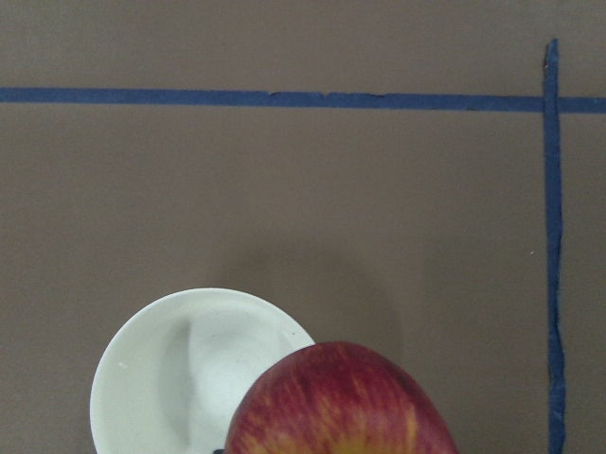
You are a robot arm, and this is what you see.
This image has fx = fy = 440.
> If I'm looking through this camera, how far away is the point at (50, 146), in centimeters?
27 centimeters
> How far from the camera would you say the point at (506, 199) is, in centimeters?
26 centimeters
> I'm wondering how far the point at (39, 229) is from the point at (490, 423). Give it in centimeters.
29 centimeters
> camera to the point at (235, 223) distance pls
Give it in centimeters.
26 centimeters
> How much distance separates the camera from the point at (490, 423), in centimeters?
25 centimeters
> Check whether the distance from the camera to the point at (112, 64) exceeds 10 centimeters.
yes
